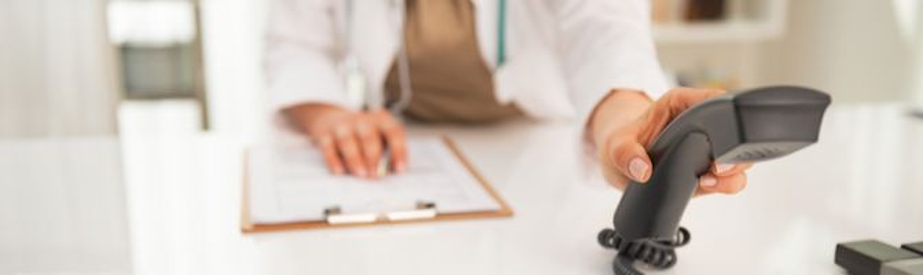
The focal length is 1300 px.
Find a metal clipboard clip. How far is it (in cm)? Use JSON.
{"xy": [382, 216], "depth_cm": 112.6}
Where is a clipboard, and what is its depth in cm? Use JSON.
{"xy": [378, 219], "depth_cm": 112.2}
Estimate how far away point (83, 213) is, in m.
1.000
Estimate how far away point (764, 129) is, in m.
0.830
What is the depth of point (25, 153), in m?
0.983
